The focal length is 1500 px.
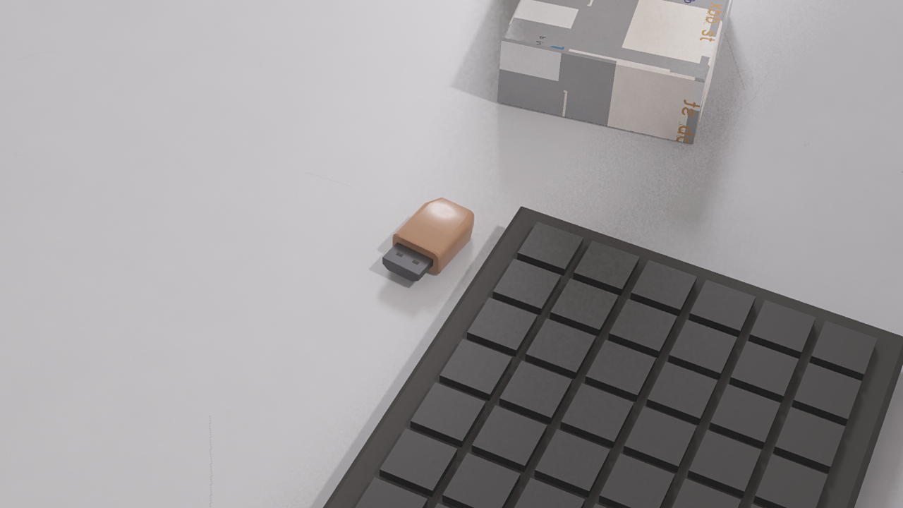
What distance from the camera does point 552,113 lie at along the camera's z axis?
54.8 centimetres

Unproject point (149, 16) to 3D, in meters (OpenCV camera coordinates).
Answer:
(-0.117, -0.092, 0.583)

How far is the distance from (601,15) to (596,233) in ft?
0.326

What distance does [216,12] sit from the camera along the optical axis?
586 millimetres

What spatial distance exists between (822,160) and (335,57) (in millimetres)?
184

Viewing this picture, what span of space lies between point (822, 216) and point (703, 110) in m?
0.066

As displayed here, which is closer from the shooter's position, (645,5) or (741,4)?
(645,5)

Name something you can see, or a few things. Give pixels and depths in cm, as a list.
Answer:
- plug [429, 239]: 48.5 cm

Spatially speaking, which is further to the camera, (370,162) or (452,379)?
(370,162)

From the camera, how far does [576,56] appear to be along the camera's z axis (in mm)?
527

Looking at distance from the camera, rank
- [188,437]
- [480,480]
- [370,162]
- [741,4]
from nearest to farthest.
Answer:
[480,480] → [188,437] → [370,162] → [741,4]

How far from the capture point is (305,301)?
47.7 cm

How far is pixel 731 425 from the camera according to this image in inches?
16.76

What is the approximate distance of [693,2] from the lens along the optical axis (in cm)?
55.2

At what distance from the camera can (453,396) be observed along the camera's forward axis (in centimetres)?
42.9

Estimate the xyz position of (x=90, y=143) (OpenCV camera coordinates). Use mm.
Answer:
(-127, -39, 528)

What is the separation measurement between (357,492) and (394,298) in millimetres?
88

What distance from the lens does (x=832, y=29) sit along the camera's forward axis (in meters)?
0.594
